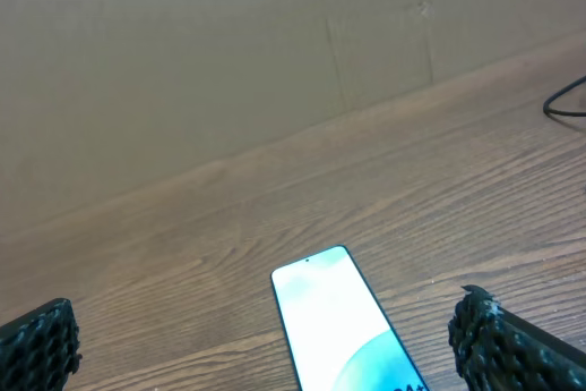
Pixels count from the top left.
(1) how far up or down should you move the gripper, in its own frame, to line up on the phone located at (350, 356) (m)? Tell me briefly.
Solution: It's 0.139 m down.
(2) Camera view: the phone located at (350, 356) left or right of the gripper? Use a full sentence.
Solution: To center on the phone located at (350, 356), the arm must translate right.
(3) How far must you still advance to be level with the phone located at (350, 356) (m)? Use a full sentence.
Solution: The approach depth from the fingertips to the phone located at (350, 356) is about 0.101 m.
